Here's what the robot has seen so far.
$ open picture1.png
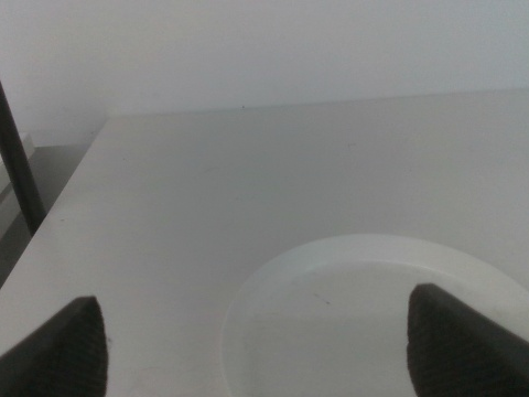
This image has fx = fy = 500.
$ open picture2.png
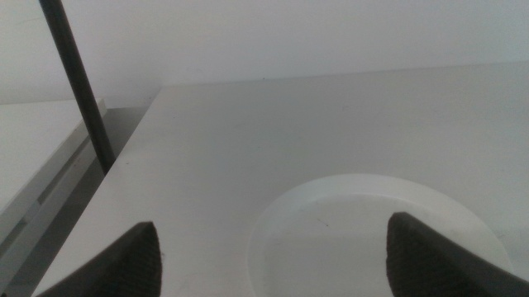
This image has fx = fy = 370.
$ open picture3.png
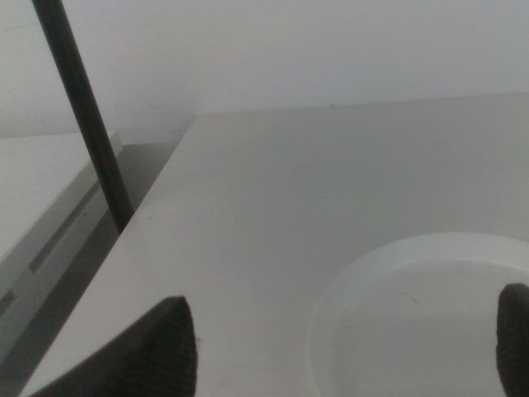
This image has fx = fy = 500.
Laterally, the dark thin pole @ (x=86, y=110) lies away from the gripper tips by 7.7 inches left.
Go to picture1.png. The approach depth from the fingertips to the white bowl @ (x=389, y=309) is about 6.6 inches.
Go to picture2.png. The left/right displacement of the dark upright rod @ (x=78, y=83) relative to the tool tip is 7.7 inches left.
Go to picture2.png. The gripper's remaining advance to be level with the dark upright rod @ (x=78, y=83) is 11.4 inches.
